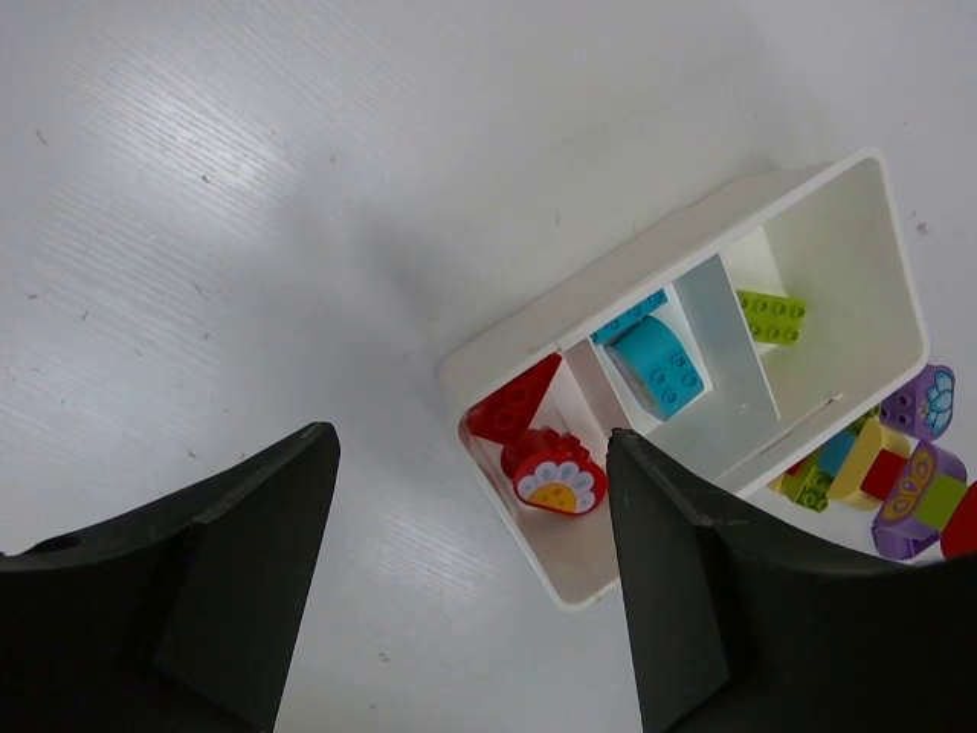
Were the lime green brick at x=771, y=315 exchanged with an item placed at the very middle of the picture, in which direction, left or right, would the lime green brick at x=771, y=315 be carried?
Left
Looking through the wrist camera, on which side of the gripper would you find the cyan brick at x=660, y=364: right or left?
Right
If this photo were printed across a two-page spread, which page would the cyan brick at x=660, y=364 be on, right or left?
Right
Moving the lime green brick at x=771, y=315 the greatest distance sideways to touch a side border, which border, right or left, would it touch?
Left
